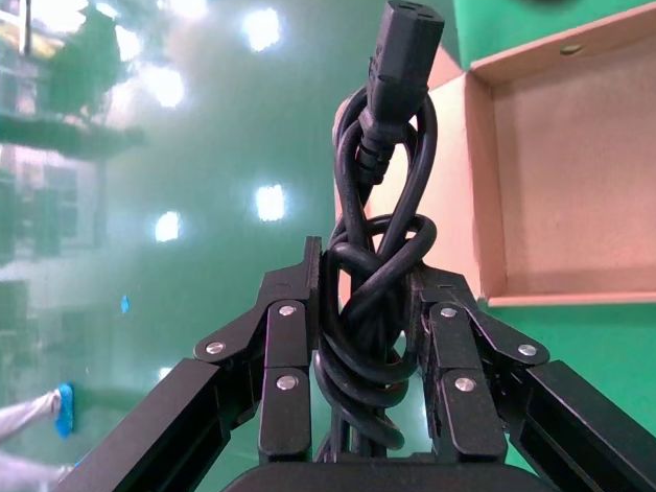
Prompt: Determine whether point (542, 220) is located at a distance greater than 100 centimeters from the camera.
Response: No.

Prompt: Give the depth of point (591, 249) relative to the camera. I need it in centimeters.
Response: Approx. 42.6 centimeters.

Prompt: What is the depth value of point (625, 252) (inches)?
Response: Approx. 16.1 inches.

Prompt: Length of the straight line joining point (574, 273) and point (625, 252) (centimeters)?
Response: Approx. 4.7 centimeters.

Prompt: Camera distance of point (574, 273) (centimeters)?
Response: Approx. 43.5 centimeters.

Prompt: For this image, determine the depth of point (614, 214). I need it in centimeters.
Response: Approx. 41.5 centimeters.

